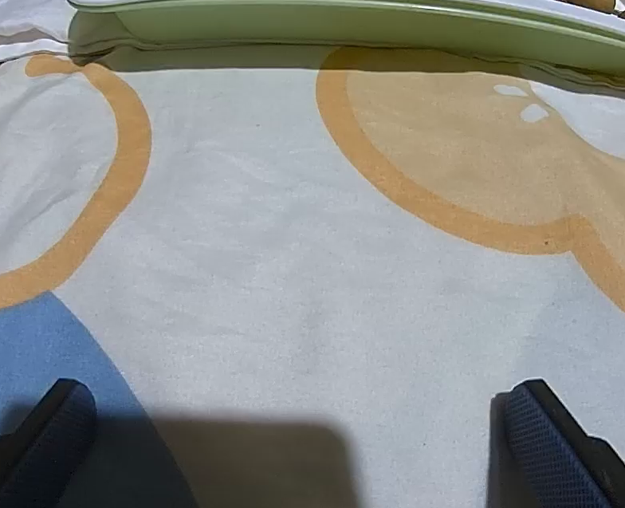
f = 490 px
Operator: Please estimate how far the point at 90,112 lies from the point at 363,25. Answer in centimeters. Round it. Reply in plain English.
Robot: They're about 11 cm apart.
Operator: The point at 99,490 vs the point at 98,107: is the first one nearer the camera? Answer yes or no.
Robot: yes
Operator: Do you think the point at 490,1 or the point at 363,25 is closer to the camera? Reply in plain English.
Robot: The point at 490,1 is nearer the lens.
